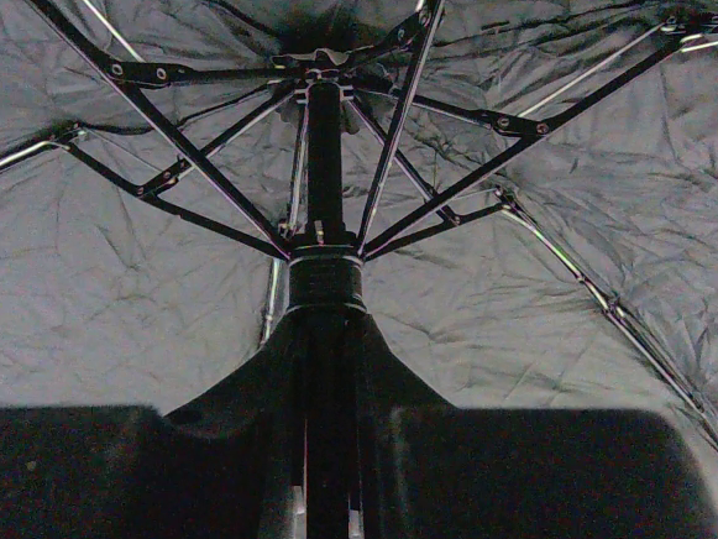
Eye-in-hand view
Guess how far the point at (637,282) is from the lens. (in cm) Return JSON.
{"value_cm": 49.1}

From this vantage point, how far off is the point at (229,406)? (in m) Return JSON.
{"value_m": 0.080}

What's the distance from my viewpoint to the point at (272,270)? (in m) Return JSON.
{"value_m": 0.466}

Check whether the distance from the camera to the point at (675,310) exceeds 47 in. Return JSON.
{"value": false}

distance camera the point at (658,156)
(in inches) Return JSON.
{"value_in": 17.4}

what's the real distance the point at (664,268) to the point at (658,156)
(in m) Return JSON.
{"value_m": 0.118}

